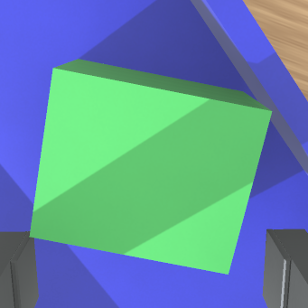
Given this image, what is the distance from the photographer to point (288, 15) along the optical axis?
0.607 ft

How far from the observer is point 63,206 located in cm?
14.8

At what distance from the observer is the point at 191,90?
0.501ft

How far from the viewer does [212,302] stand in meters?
0.21

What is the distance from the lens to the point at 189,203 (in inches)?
5.81

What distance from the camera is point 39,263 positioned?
0.666 feet

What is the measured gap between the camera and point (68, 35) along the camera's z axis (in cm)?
18.3

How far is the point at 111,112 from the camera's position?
0.14 m

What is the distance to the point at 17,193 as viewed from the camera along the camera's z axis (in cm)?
19.7
